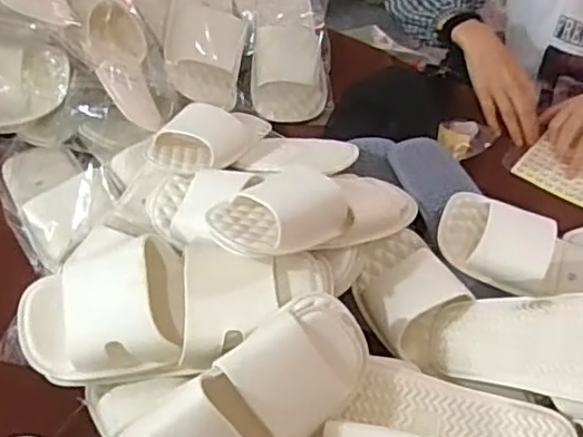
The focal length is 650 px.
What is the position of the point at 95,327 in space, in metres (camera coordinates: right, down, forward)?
(-0.169, 0.093, 0.564)

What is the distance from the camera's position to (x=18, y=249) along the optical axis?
746 mm

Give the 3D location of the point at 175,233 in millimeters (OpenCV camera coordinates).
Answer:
(-122, 16, 684)

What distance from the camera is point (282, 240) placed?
0.586 m

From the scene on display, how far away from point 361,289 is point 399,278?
44 millimetres

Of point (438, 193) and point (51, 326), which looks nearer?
point (51, 326)

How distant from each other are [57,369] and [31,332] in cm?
4.6

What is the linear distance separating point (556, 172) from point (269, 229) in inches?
18.53

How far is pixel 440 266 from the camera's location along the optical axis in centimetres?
66.6

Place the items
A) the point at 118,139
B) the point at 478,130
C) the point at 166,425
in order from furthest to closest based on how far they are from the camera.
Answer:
the point at 478,130 > the point at 118,139 > the point at 166,425

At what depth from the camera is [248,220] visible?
24.18 inches

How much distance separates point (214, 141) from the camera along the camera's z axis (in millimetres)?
786

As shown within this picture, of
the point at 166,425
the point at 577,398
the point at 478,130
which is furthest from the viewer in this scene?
the point at 478,130

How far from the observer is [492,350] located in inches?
23.90

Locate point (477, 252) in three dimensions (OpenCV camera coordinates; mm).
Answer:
(198, 36, 690)

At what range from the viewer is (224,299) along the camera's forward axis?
1.946 ft

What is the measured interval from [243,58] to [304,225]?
1.404ft

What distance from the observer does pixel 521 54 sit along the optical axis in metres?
1.095

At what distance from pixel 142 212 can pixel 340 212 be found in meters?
0.241

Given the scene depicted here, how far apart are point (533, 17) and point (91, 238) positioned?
792mm

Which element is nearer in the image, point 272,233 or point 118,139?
point 272,233

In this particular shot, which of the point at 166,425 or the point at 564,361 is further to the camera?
the point at 564,361

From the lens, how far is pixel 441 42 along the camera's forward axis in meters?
0.981
